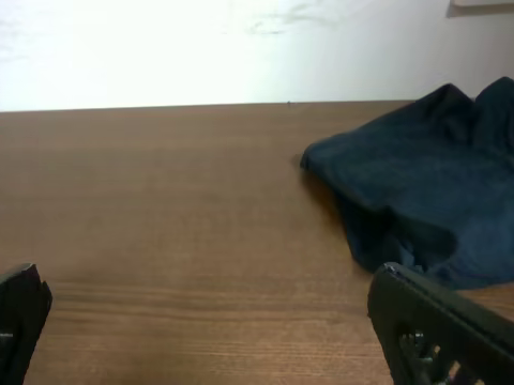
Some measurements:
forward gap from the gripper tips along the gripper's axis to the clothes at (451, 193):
17.9 cm.
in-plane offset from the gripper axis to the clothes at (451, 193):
19.4 cm to the right / 4.4 cm down.
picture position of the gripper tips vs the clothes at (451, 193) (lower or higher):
Lower.
